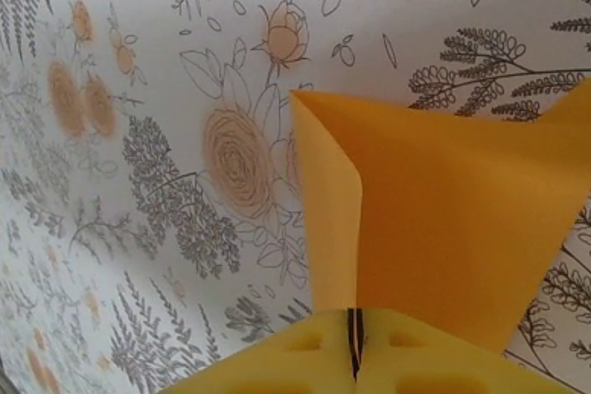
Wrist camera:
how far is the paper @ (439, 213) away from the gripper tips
~2.0 in

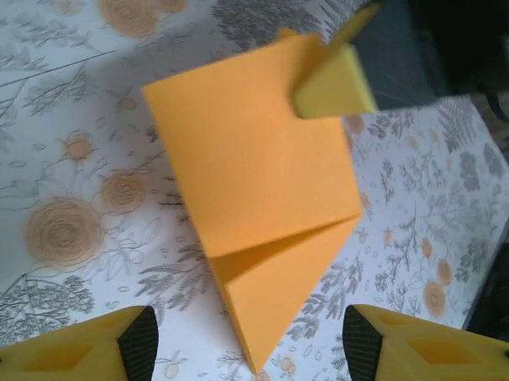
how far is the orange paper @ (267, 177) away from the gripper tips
~3.9 in

